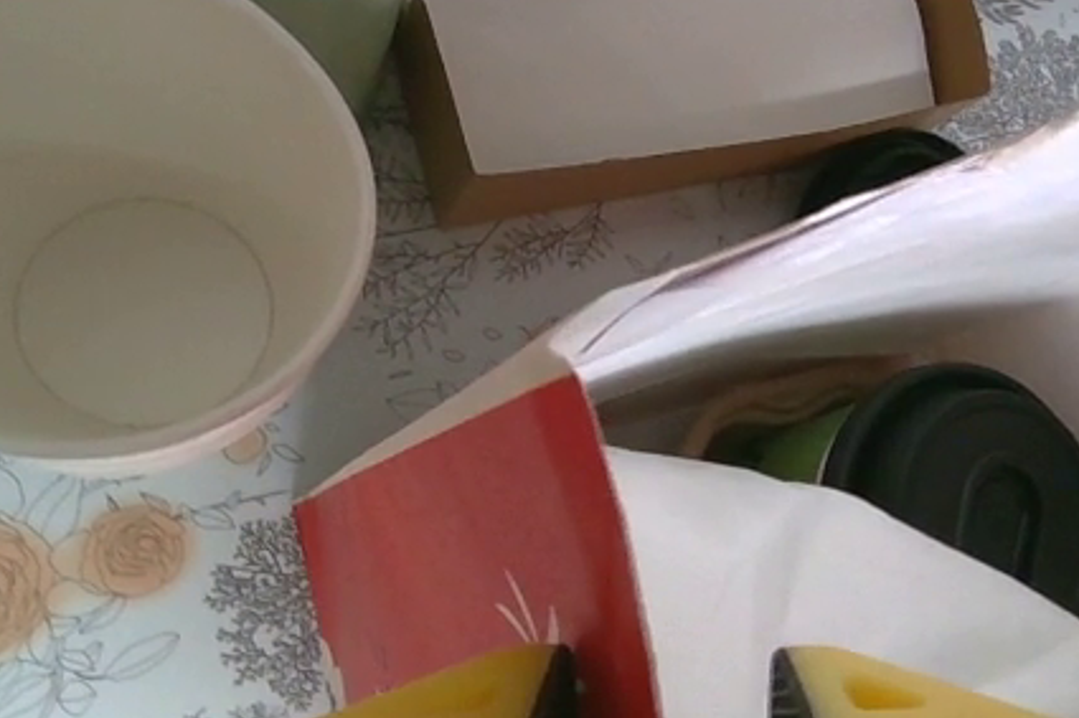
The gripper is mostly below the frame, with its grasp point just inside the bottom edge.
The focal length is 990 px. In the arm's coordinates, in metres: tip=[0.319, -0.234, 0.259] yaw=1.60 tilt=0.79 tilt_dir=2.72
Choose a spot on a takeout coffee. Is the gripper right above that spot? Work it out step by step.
Takeout coffee: pixel (963, 480)
Going straight down, the gripper lands at: (362, 611)
Offset right in the image ≈ 0.132 m
Offset up in the image ≈ 0.032 m
Image right, in the arm's axes = (cos(yaw), sin(yaw)) = (cos(1.60), sin(1.60)) = (-0.029, 1.000)
Image up, in the arm's axes = (-sin(yaw), cos(yaw)) = (-1.000, -0.029)
Move = offset right × image right + offset up × image up = 0.132 × (-0.029, 1.000) + 0.032 × (-1.000, -0.029) = (-0.036, 0.131) m
Target = tip + move = (0.319, -0.234) + (-0.036, 0.131) = (0.283, -0.103) m
Distance to move = √((-0.036)² + 0.131²) = 0.136 m
Lined up (within 0.02 m)? 0.136 ≥ 0.02, so no
